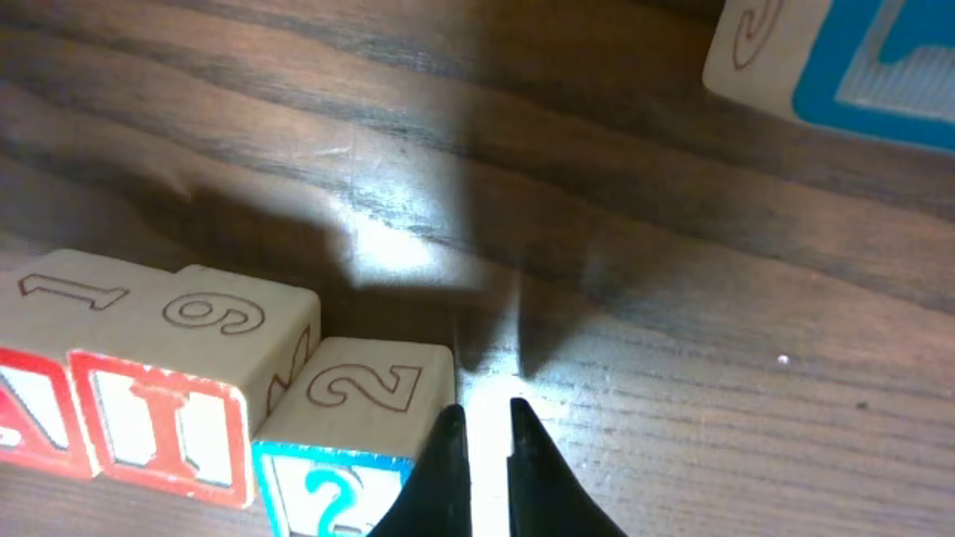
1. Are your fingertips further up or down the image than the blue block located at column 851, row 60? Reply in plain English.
The fingertips are further down in the image.
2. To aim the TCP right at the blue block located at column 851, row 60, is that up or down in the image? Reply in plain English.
Per the wrist feed, pointing the jaws at the blue block located at column 851, row 60 needs a move up.
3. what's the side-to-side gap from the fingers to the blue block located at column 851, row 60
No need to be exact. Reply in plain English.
The side-to-side move that centers the gripper on the blue block located at column 851, row 60 is 36 millimeters right.
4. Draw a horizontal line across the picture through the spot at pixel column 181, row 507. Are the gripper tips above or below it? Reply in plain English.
In the picture, the gripper tips are above the spot at pixel column 181, row 507.
